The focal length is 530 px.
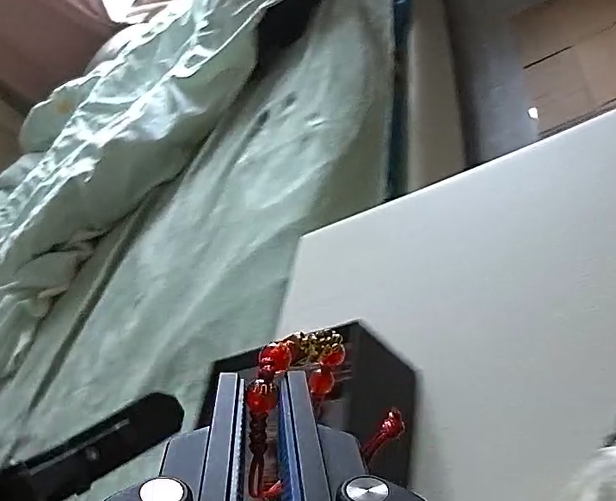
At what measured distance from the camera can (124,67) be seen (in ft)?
3.985

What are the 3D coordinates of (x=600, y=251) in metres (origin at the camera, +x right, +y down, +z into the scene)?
(0.144, 0.000, 0.233)

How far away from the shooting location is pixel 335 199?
49.9cm

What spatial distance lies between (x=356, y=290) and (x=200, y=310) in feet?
0.573

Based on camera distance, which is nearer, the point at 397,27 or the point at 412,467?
the point at 412,467

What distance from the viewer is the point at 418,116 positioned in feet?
2.502

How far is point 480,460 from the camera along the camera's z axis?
8.54 inches

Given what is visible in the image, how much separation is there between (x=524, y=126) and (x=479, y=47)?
14.54 inches

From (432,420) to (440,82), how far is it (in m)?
0.806

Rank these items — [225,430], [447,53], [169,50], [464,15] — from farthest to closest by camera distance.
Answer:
[464,15] > [169,50] > [447,53] > [225,430]

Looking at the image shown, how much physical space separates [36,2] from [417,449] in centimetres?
211.0

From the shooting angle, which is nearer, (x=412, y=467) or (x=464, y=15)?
(x=412, y=467)

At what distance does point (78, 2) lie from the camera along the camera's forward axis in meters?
1.662

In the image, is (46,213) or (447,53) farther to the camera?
(447,53)

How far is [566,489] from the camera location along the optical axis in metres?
0.181

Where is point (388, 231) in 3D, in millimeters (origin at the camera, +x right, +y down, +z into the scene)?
(54, -12, 357)

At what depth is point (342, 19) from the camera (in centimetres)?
72.8

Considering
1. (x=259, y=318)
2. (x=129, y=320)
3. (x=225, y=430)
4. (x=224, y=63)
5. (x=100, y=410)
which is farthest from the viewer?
(x=224, y=63)

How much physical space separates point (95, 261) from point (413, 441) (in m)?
0.708

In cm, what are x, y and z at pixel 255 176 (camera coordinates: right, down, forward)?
(-5.7, -8.1, 57.0)

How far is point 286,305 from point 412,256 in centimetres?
10.7

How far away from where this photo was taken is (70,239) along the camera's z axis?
0.870 metres

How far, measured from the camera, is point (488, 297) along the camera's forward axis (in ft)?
0.881
